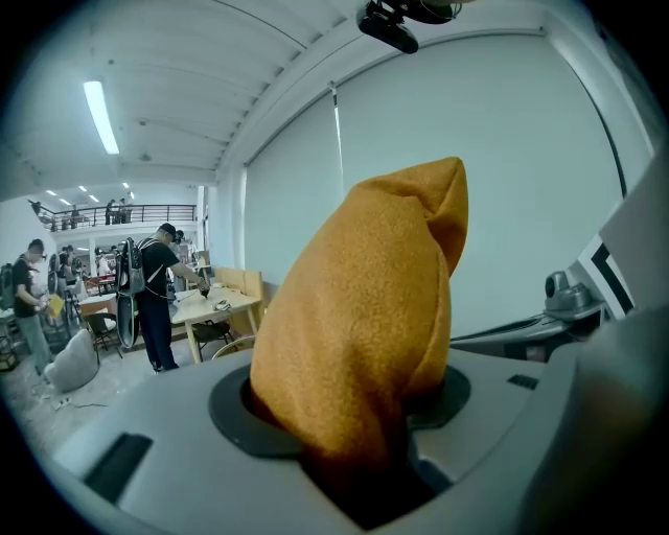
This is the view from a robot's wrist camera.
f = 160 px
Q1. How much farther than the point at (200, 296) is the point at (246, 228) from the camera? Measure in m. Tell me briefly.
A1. Roughly 0.46 metres.

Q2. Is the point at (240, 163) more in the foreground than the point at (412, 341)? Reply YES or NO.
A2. NO

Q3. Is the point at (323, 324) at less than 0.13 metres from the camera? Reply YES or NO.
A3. YES

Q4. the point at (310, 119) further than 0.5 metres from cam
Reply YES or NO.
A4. YES

